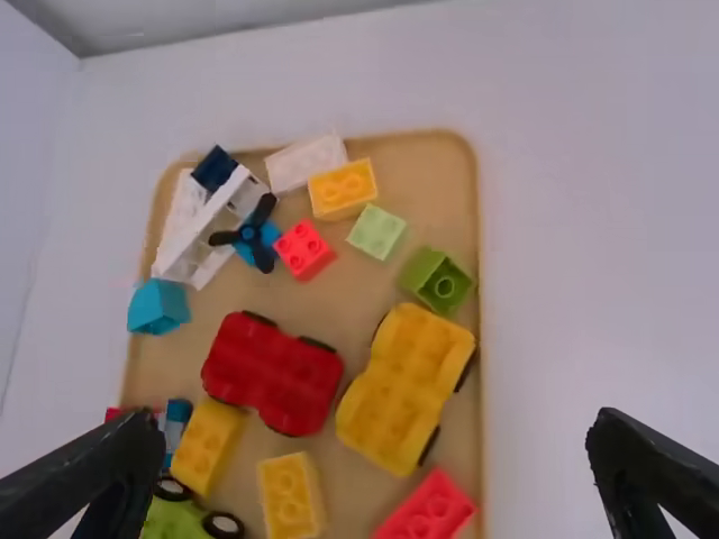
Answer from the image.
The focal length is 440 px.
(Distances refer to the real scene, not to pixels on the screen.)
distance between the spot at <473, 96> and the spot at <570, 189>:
10 cm
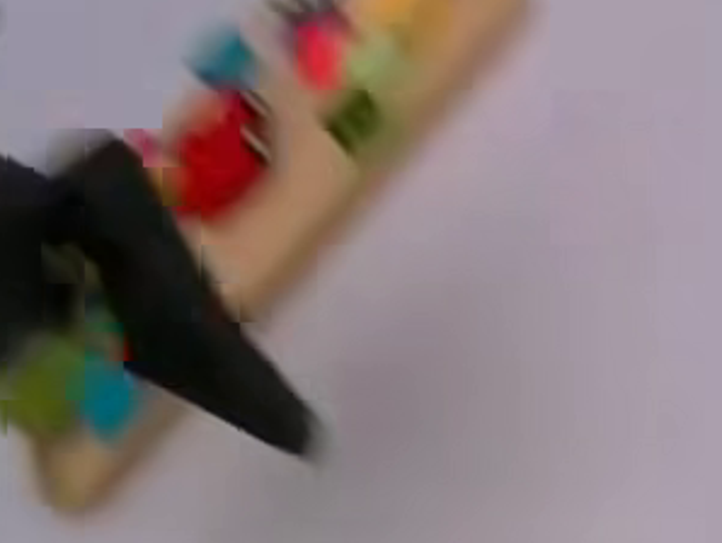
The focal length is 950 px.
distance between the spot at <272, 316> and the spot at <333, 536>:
15 cm
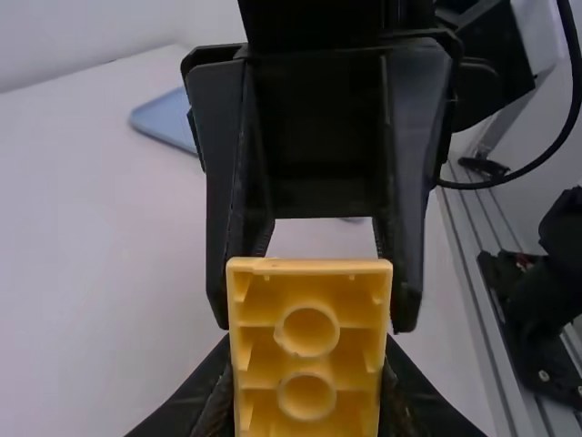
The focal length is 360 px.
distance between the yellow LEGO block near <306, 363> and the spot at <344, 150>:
9 cm
